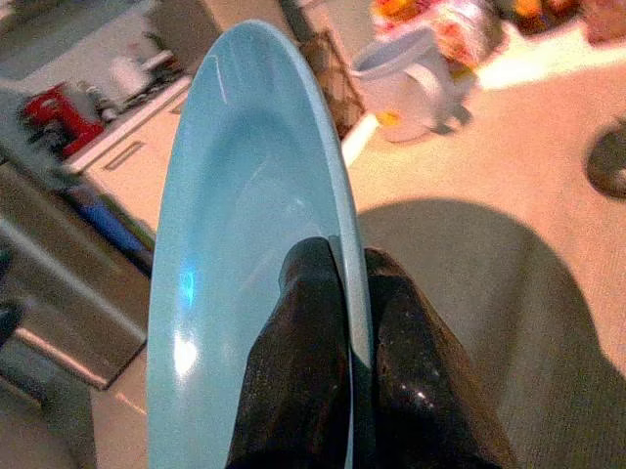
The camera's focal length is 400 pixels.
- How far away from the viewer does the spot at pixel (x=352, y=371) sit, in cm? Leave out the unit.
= 6.4
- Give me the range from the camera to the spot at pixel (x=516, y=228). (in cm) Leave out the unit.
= 22.5
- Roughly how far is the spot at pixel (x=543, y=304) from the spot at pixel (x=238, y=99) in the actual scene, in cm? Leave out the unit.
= 16.8
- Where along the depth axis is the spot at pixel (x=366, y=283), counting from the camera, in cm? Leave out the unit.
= 6.7
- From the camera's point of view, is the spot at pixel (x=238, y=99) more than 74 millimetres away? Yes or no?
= yes
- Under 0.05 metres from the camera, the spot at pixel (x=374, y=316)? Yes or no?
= no
